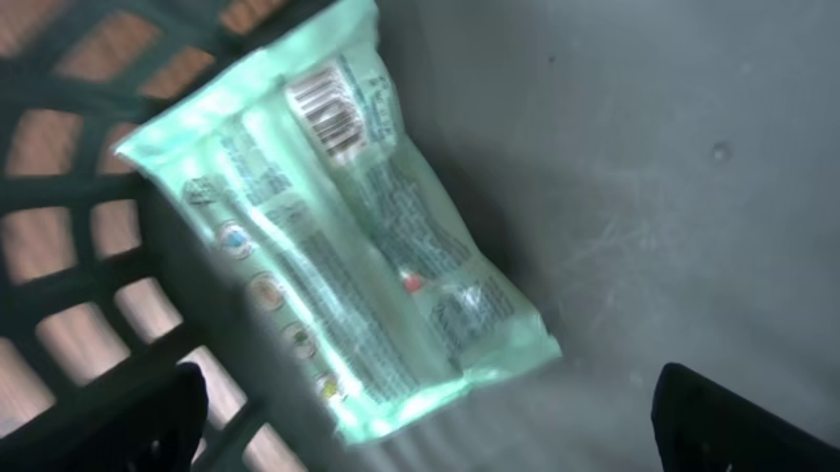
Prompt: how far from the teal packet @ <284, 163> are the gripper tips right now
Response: 7.2 cm

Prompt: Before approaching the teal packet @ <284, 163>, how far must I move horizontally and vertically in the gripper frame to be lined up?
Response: left: 3.9 cm, up: 3.7 cm

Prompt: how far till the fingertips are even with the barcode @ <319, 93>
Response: 5.3 cm

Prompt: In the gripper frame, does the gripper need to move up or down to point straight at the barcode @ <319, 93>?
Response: up

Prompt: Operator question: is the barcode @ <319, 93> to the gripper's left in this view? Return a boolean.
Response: true

